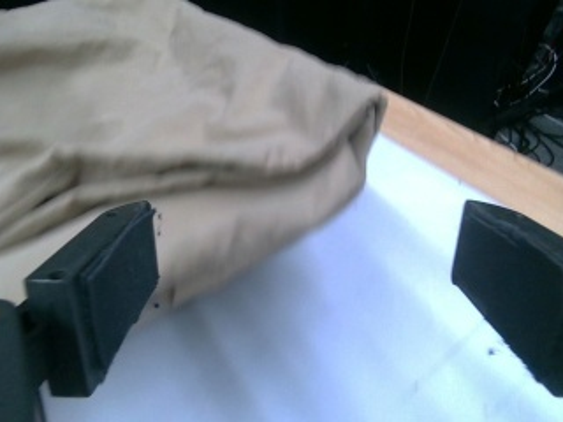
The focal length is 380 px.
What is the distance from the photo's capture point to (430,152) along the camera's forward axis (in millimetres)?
349

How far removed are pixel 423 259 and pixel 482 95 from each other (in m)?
1.242

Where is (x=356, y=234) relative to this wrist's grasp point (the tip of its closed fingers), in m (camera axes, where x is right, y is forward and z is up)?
(0.044, 0.148, -0.010)

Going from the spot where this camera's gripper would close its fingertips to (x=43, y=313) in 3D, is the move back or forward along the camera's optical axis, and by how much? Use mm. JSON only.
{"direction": "back", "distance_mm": 50}

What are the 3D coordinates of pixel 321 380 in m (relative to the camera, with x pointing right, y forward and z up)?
(0.020, 0.191, -0.085)

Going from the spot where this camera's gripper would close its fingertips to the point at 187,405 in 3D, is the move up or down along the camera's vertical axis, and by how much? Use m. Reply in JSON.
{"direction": "down", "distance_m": 0.088}

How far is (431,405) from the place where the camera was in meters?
0.183

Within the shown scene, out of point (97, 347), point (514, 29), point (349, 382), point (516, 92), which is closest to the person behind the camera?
point (97, 347)

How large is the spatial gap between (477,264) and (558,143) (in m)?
1.696

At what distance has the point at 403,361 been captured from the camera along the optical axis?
0.649ft

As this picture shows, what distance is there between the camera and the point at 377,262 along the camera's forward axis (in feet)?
0.798

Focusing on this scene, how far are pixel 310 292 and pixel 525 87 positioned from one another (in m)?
1.602

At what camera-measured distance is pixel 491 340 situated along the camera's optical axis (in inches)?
8.11

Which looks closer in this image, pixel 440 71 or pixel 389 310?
pixel 389 310

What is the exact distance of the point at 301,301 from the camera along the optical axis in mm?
224

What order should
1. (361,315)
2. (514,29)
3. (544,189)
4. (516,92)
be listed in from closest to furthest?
(361,315) → (544,189) → (514,29) → (516,92)

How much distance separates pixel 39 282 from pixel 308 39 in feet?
4.111

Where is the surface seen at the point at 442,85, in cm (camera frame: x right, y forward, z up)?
(50.8, 121.4, 39.8)

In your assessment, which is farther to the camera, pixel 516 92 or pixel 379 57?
pixel 516 92

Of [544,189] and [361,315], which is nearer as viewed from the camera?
[361,315]

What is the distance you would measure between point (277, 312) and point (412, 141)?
22.7 centimetres

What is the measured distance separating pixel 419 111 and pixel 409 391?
30.7 cm

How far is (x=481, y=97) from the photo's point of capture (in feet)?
4.164

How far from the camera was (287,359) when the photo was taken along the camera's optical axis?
199 mm

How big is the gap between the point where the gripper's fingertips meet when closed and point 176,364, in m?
0.128

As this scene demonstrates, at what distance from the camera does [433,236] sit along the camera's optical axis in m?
0.259

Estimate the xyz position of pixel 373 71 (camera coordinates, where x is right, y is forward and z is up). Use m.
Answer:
(0.301, 1.251, 0.457)
